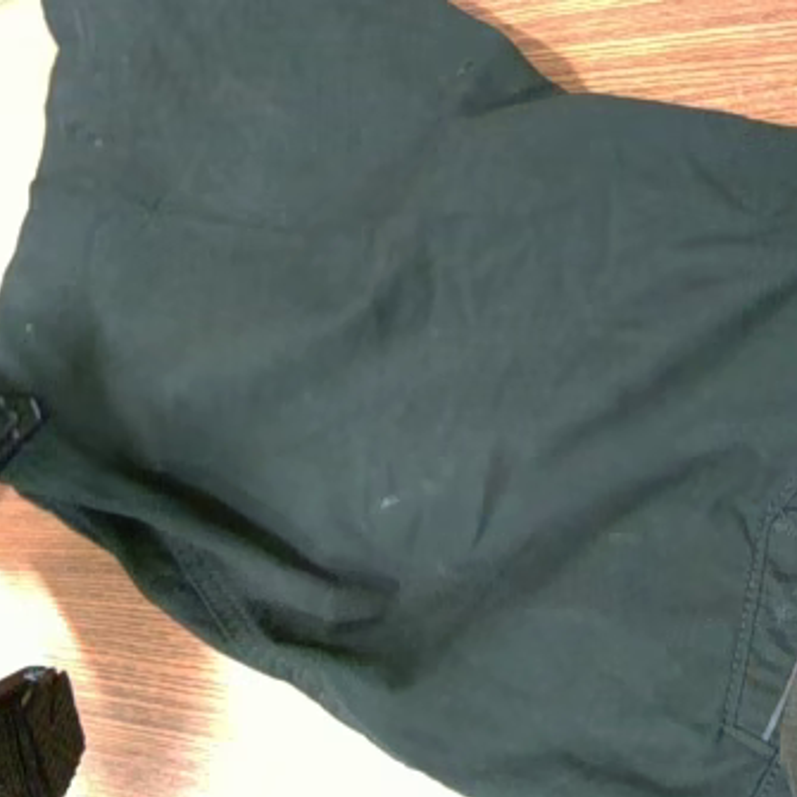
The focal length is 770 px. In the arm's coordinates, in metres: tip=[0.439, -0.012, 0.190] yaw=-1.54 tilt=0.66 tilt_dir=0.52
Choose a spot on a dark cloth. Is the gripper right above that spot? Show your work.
Dark cloth: pixel (481, 343)
Spot straight below the gripper: (616, 600)
Error right in the image ≈ -0.048 m
Error up in the image ≈ 0.096 m
Image right, in the arm's axes = (cos(yaw), sin(yaw)) = (cos(-1.54), sin(-1.54)) = (0.031, -1.000)
Image up, in the arm's axes = (-sin(yaw), cos(yaw)) = (1.000, 0.031)
Move = error right · image right + error up · image up = -0.048 · (0.031, -1.000) + 0.096 · (1.000, 0.031) = (0.095, 0.051) m
Target = tip + move = (0.439, -0.012) + (0.095, 0.051) = (0.534, 0.039) m
Distance to move = √(0.095² + 0.051²) = 0.108 m
Lined up (within 0.02 m)? 0.108 ≥ 0.02, so no
